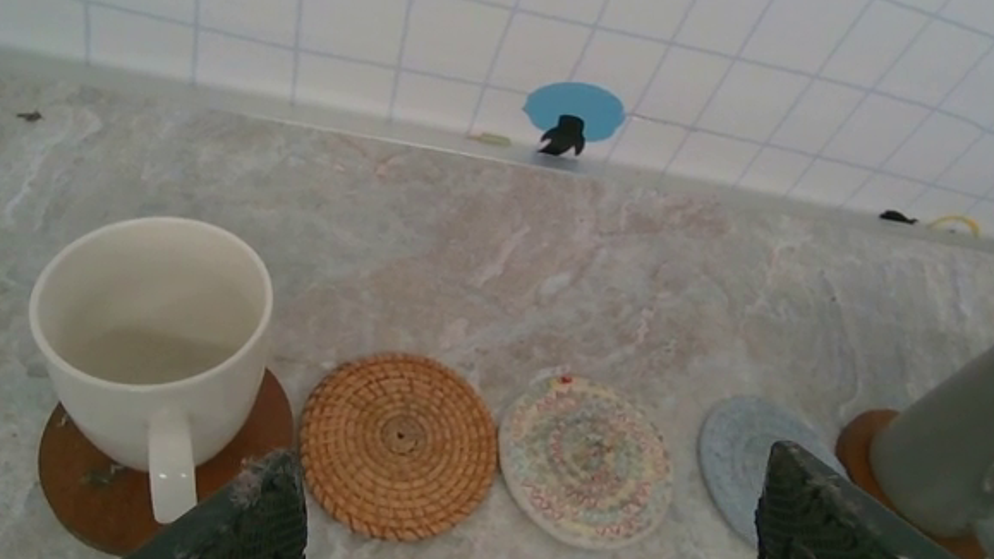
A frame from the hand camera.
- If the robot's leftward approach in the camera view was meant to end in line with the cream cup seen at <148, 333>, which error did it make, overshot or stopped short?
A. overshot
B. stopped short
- B.
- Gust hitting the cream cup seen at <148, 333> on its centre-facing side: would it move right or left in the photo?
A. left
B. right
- A.
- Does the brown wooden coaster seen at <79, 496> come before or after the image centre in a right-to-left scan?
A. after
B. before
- A.
